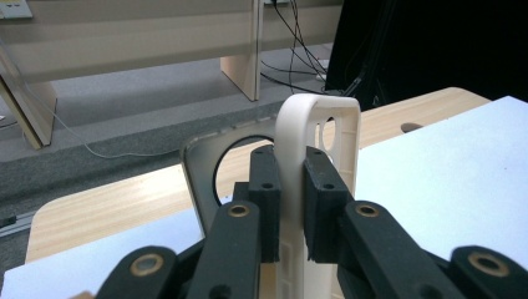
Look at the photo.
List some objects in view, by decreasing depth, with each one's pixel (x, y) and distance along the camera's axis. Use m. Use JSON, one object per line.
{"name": "white paper sheet", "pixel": [461, 180], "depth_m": 0.350}
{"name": "white paper sheet", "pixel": [66, 274], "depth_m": 0.234}

